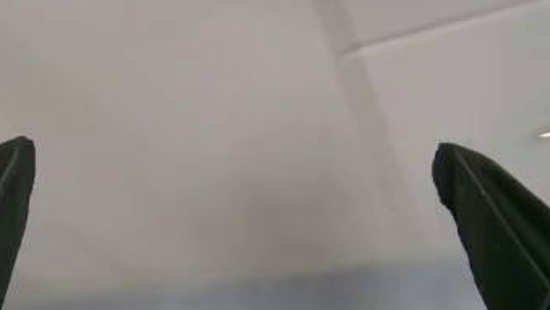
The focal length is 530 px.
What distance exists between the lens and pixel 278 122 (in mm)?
427

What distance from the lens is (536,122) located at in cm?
44.7

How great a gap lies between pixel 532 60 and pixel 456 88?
0.049 meters

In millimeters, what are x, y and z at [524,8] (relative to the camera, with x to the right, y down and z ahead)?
(147, -87, 343)

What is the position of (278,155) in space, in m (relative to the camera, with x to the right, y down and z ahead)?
(0.001, 0.000, 0.467)

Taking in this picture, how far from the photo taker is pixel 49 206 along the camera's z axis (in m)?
0.525

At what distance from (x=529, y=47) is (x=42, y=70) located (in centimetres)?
32.6

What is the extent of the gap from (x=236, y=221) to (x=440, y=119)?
0.797 ft

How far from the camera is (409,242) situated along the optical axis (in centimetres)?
64.3

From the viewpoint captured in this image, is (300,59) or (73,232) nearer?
(300,59)

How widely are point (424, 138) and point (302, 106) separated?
11.5cm

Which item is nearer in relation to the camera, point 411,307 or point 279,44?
point 279,44

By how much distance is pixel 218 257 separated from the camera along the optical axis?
0.662 metres

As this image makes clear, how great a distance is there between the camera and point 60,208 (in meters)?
0.530

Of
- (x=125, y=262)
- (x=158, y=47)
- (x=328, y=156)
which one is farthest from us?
(x=125, y=262)

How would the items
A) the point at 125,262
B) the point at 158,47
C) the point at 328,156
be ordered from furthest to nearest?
the point at 125,262, the point at 328,156, the point at 158,47

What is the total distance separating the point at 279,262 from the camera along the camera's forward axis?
682 millimetres

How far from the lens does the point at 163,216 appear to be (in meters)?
0.557

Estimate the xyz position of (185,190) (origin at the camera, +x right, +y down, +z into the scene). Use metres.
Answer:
(-0.088, 0.035, 0.511)

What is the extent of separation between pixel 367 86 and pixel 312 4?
0.092 m

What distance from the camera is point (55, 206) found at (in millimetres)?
526

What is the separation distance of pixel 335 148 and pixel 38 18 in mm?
260
